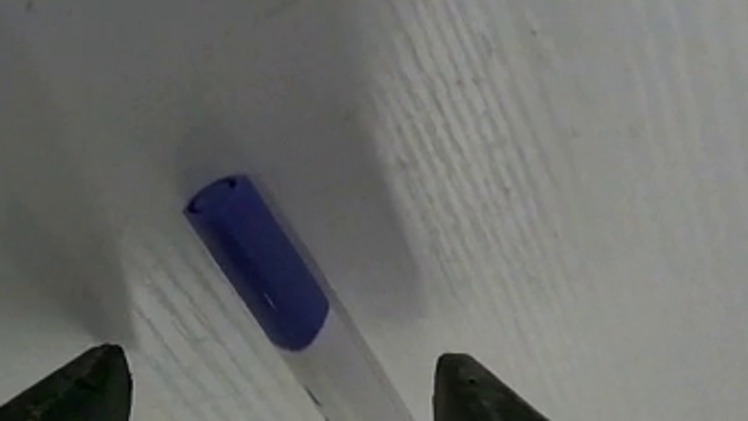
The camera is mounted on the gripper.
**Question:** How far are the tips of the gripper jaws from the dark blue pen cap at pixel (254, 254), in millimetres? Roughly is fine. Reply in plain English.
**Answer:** Around 22 mm, I'd say.

